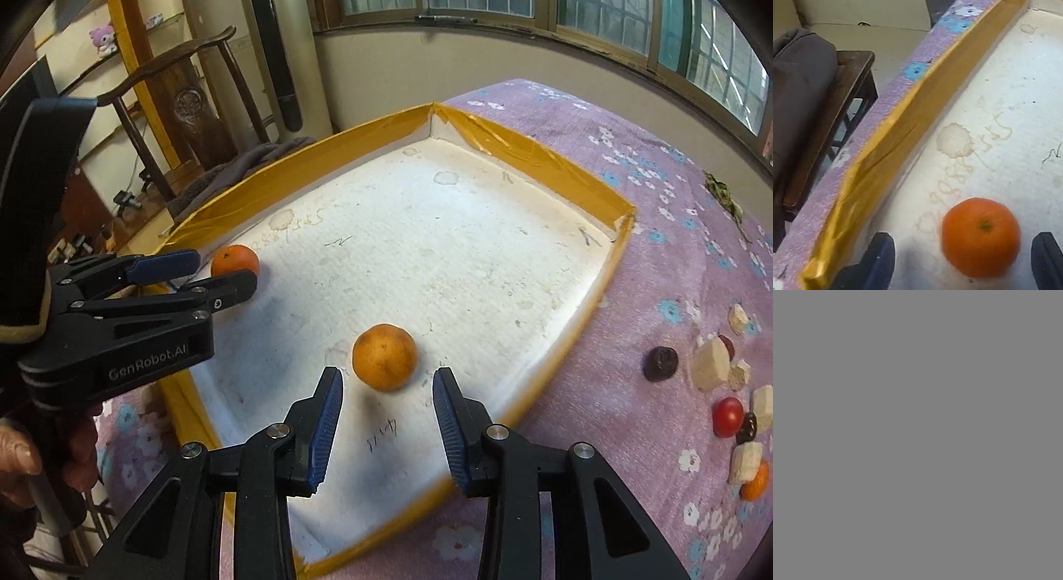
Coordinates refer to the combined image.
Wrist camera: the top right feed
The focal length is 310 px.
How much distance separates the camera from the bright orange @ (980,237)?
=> 0.119 meters
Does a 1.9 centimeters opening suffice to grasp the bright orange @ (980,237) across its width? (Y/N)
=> N
